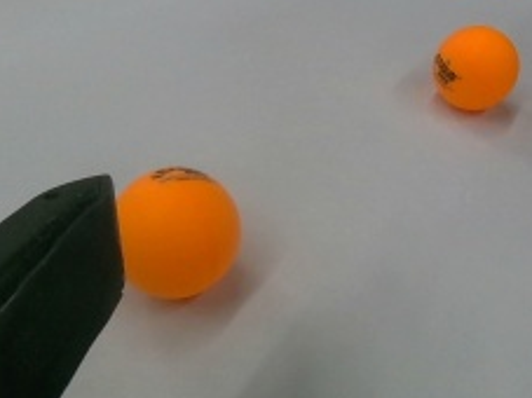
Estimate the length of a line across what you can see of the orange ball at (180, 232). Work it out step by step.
True span ≈ 3.8 cm
Edges: (172, 167), (188, 295)
Span in pixels = √((188 - 172)² + (295 - 167)²) = 129 px
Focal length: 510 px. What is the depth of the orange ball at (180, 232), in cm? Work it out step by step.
Depth = focal length · true span / span in pixels = 510 · 3.8 / 129 = 15.0 cm
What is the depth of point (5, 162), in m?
0.21
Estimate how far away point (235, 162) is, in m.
0.22
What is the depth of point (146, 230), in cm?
14.2
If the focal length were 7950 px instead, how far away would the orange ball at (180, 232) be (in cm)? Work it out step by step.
Depth = focal length · true span / span in pixels = 7950 · 3.8 / 129 = 234.2 cm
